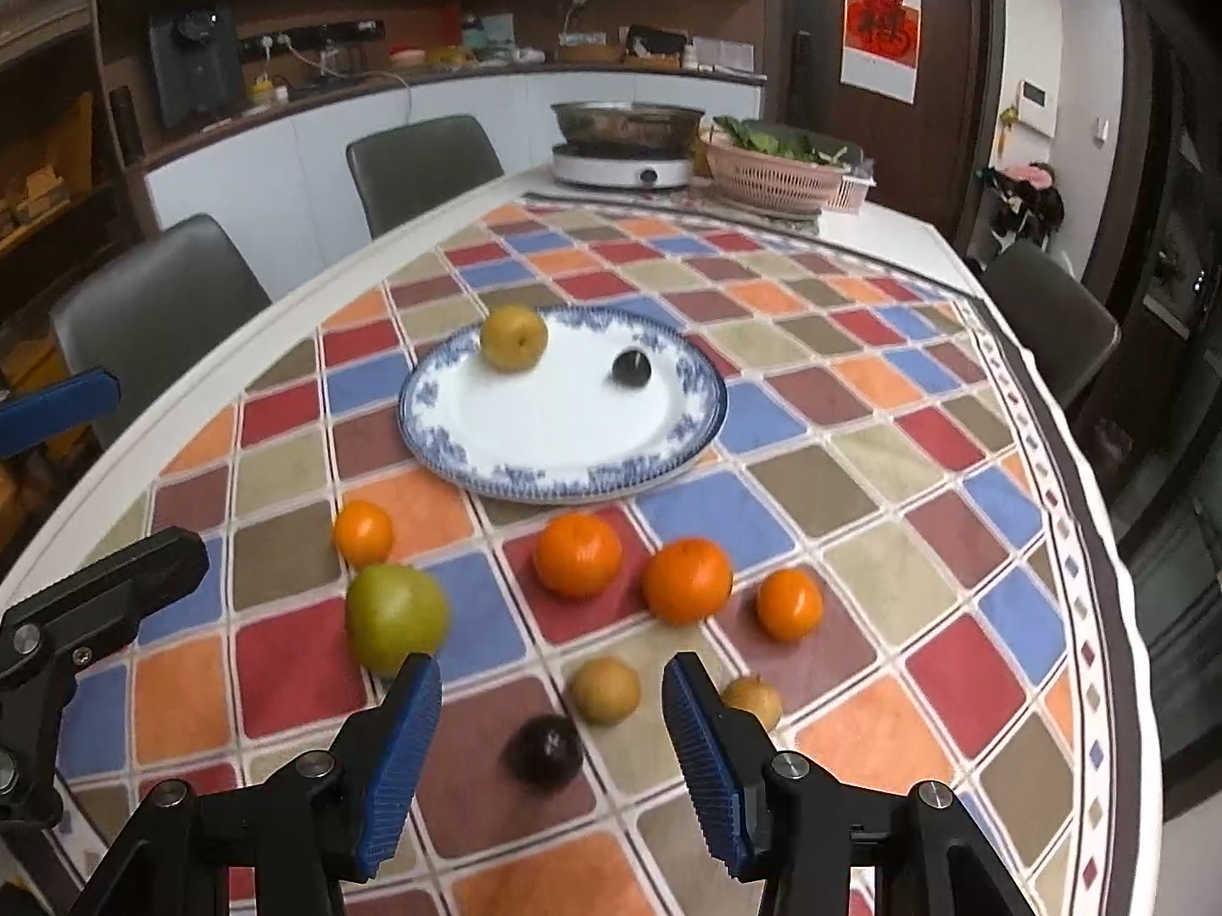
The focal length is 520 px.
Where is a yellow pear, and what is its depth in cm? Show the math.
Location: (513, 336)
Edge pixels: (479, 339), (548, 339)
Apparent size = 548 - 479 = 69 px
Real size: about 4.8 cm
Distance from the camera = focal length * real size / apparent size = 520 * 4.8 / 69 = 36.2 cm
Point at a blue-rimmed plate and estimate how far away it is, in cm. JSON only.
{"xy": [544, 483], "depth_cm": 28.0}
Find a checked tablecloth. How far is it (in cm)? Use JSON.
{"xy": [839, 533], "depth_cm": 26.3}
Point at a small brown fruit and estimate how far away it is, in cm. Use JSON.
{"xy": [605, 689], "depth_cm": 19.3}
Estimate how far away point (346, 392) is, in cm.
37.0
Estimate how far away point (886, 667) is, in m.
0.209
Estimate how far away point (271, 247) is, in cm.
92.0
